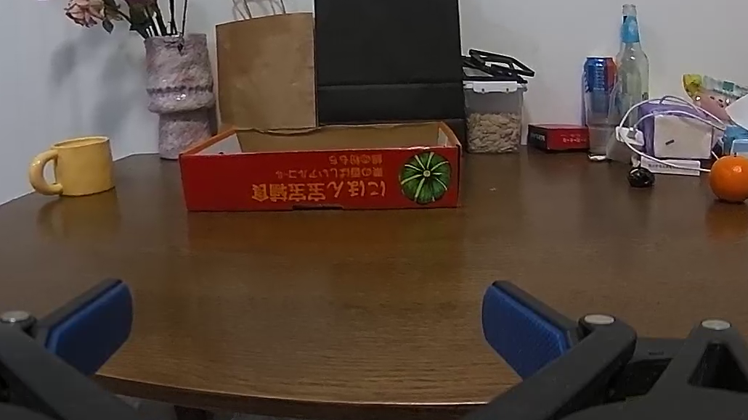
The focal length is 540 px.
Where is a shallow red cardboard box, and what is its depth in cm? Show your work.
Location: (319, 178)
Edge pixels: (181, 173), (461, 164)
Size in the image = sqrt((461 - 181)**2 + (173 - 164)**2) = 280 px
Actual size ~ 32.6 cm
Depth = focal length * actual size / size in the image = 540 * 32.6 / 280 = 62.9 cm
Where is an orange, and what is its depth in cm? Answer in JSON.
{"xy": [733, 178], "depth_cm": 49.3}
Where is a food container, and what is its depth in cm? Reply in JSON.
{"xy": [494, 116], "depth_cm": 89.5}
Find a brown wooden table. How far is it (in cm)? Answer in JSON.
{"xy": [309, 273], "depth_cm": 44.0}
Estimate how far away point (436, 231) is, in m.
0.521
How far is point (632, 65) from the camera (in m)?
0.864
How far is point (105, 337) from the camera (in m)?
0.108
